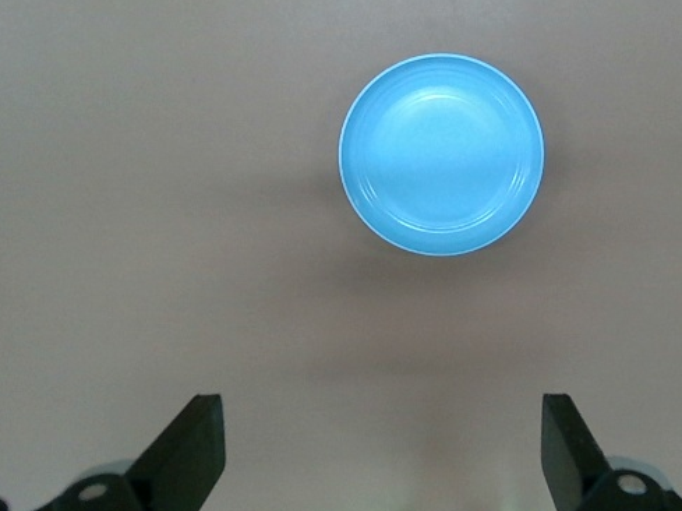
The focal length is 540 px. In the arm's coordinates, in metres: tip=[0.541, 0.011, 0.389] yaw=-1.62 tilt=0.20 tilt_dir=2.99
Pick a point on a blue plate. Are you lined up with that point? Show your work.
Blue plate: pixel (442, 154)
Where the gripper would land: (415, 153)
Offset right in the picture ≈ 0.027 m
Offset up in the picture ≈ -0.002 m
Picture right, in the arm's axes = (cos(yaw), sin(yaw)) = (cos(-1.62), sin(-1.62)) = (-0.049, -0.999)
Picture up, in the arm's axes = (-sin(yaw), cos(yaw)) = (0.999, -0.049)
Move = offset right × picture right + offset up × picture up = 0.027 × (-0.049, -0.999) + (-0.002) × (0.999, -0.049) = (-0.003, -0.027) m
Goal = tip + move = (0.541, 0.011) + (-0.003, -0.027) = (0.538, -0.016) m
Distance to move = √((-0.003)² + (-0.027)²) = 0.027 m
Lined up (within 0.02 m)? 0.027 ≥ 0.02, so no
